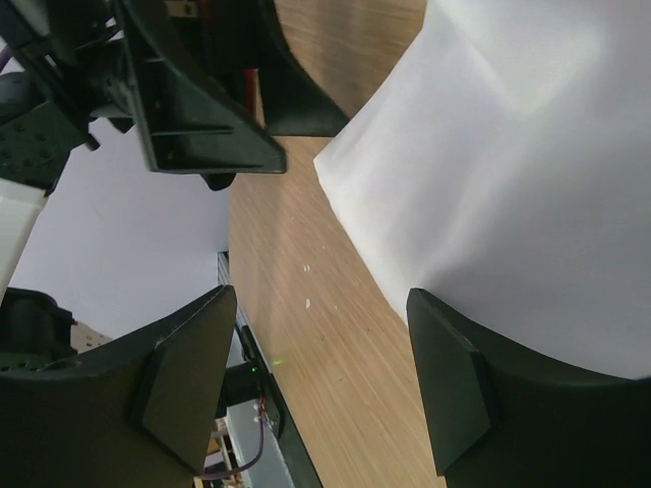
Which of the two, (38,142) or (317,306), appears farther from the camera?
(317,306)

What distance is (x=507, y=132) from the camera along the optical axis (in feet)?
0.47

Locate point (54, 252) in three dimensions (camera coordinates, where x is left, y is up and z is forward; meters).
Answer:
(0.497, -0.016, 0.719)

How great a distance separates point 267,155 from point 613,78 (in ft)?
0.51

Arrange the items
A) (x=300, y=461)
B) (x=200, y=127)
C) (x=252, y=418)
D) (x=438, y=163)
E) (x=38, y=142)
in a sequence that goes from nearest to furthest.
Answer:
(x=438, y=163) < (x=200, y=127) < (x=38, y=142) < (x=300, y=461) < (x=252, y=418)

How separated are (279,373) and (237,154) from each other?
451 mm

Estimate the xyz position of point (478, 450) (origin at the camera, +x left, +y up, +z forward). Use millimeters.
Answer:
(-30, -42, 79)

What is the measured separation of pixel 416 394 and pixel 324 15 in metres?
0.30

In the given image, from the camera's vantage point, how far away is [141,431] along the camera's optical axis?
0.243 ft

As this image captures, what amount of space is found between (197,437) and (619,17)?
0.16 meters

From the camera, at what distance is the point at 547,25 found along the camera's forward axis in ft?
0.40

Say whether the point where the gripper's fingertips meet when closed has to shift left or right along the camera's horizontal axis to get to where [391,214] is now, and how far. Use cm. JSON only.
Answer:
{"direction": "right", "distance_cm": 3.1}

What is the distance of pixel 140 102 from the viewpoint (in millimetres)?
216

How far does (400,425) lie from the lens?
1.031 ft

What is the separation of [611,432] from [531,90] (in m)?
0.12

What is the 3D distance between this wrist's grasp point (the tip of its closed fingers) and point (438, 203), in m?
0.06

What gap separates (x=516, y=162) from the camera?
13.7 centimetres

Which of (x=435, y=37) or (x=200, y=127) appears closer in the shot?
(x=435, y=37)

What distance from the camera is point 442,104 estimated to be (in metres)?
0.17

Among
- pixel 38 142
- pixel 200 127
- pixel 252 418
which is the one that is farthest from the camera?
pixel 252 418

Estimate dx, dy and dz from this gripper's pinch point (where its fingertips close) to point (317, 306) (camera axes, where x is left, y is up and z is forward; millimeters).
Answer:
(7, -49, 277)

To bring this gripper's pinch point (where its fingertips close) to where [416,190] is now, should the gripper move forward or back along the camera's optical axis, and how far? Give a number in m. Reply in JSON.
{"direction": "forward", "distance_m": 0.021}

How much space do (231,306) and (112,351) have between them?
2.34 inches

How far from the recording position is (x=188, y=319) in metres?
0.10

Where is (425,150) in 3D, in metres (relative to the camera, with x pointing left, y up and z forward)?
(-0.042, 0.040, 0.170)

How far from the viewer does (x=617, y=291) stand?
12.0 cm

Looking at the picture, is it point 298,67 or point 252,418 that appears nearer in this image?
point 298,67
